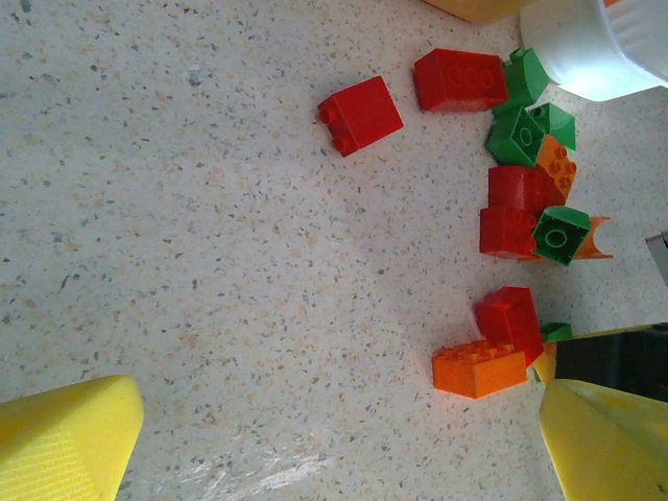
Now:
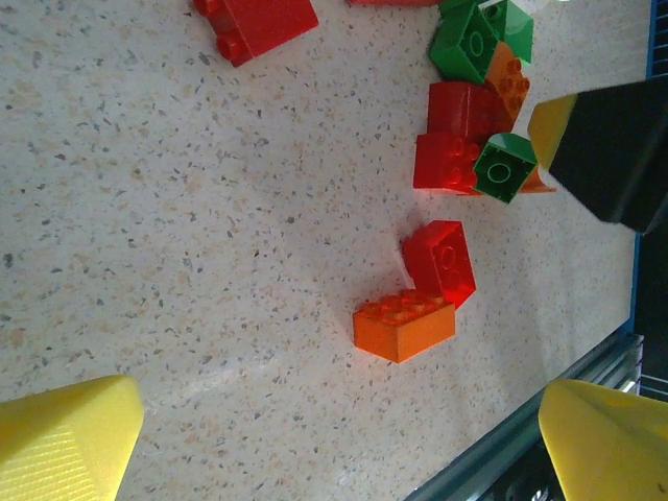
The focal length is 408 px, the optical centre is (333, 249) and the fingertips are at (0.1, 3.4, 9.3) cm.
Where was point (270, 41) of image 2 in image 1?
[370, 138]
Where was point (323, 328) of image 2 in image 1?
[406, 367]
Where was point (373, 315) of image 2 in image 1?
[449, 357]
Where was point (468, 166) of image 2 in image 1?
[527, 233]
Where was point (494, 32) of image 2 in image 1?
[540, 128]
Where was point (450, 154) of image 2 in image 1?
[510, 223]
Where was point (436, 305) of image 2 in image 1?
[508, 351]
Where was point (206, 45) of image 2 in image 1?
[325, 143]
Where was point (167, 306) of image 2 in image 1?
[289, 331]
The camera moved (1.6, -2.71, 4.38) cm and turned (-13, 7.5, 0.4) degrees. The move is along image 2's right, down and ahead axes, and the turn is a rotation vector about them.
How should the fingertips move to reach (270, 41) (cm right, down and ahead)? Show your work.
In image 1: (370, 138)
Lens distortion: small
Without the rotation = (370, 138) rotated by (13, -7.5, -0.4) degrees = (316, 30)
Shift in x = 316 - 270 = 46 px
Pixels from centre = 316 - 333 = -17 px
Depth = (focal length × move right - pixels from centre × move ahead) / shift = (408 × 1.6 - (-17) × 4.38) / 46 = (652.8 - (-74.46)) / 46 = 727.26 / 46 = 15.8 cm
Right of the camera ≈ -2.5 cm
Down from the camera ≈ -8.2 cm
Offset = (right, down, depth) - fingertips = (-2.5, -8.2, 15.8) - (0.1, 3.4, 9.3) = (-2.6, -11.6, 6.5) cm
Between the fingers? no
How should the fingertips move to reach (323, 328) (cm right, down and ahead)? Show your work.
In image 1: (406, 367)
Lens distortion: small
Without the rotation = (406, 367) rotated by (13, -7.5, -0.4) degrees = (350, 270)
Shift in y = 270 - 328 = -58 px
Pixels from centre = 270 - 249 = 21 px
Depth = (focal length × move down - pixels from centre × move ahead) / shift = (408 × (-2.71) - 21 × 4.38) / (-58) = (-1105.68 - 91.98) / (-58) = -1197.66 / (-58) = 20.6 cm
Right of the camera = (x - centre x) × depth / focal length = (323 - 333) × 20.6 / 408 = -0.5 cm
Down from the camera = (y - centre y) × depth / focal length = (328 - 249) × 20.6 / 408 = 4.0 cm
Offset = (right, down, depth) - fingertips = (-0.5, 4.0, 20.6) - (0.1, 3.4, 9.3) = (-0.6, 0.6, 11.3) cm
Between the fingers? no
